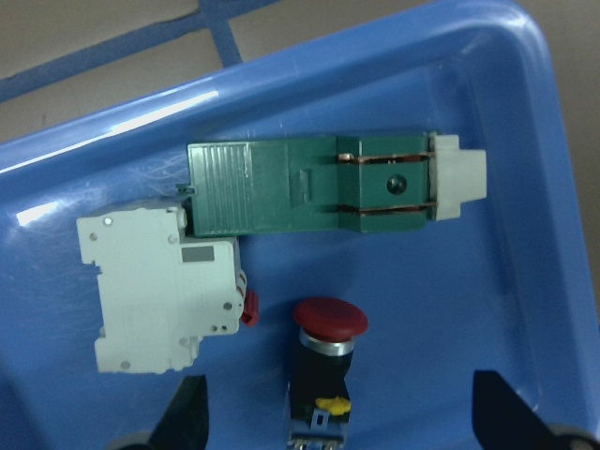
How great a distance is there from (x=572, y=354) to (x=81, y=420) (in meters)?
0.273

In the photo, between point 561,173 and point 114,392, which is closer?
point 561,173

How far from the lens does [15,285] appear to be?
0.227 meters

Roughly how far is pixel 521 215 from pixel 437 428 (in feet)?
0.457

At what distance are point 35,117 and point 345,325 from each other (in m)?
0.184

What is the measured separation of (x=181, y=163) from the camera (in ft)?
0.726

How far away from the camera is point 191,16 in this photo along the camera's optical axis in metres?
0.211

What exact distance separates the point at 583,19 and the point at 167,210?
0.766ft

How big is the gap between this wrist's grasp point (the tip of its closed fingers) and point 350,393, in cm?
10.7

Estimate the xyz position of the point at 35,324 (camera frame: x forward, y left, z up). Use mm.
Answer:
(232, 143, -53)

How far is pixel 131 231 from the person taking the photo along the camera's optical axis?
191 millimetres

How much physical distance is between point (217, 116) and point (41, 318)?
0.145 meters

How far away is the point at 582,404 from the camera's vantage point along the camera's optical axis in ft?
0.767

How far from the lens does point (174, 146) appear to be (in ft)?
0.711

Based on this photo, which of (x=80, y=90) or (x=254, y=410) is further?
(x=254, y=410)

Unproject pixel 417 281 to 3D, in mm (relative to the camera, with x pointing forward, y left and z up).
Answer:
(247, -65, -31)

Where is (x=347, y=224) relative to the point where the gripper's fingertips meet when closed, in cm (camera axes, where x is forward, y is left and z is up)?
(3.6, -0.8, 5.9)

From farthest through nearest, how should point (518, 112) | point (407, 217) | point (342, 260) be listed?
point (342, 260), point (518, 112), point (407, 217)

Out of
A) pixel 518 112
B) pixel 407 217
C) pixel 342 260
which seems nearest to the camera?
pixel 407 217

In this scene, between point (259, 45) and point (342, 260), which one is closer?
point (259, 45)

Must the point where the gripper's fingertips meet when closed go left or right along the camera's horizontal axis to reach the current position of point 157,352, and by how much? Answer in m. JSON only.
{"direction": "left", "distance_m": 0.081}

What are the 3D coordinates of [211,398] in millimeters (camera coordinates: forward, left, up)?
(251, 53, -99)

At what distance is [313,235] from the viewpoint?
9.31 inches

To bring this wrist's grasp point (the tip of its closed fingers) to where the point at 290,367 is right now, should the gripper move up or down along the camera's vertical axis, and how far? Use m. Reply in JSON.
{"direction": "down", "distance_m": 0.024}

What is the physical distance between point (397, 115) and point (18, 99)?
18.9 centimetres

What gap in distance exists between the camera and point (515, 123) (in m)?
0.214

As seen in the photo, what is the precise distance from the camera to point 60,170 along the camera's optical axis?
202 millimetres
